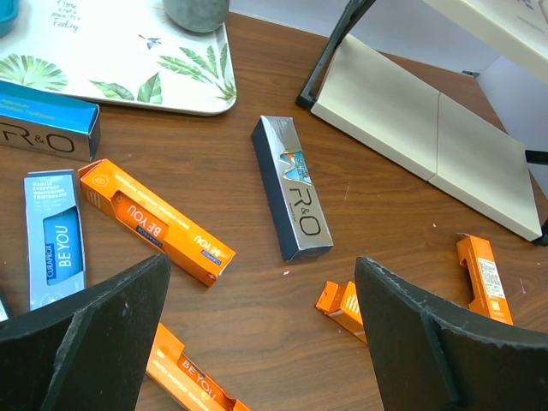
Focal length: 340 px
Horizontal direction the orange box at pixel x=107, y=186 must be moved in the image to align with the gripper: right.
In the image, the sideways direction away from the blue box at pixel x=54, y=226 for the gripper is right.
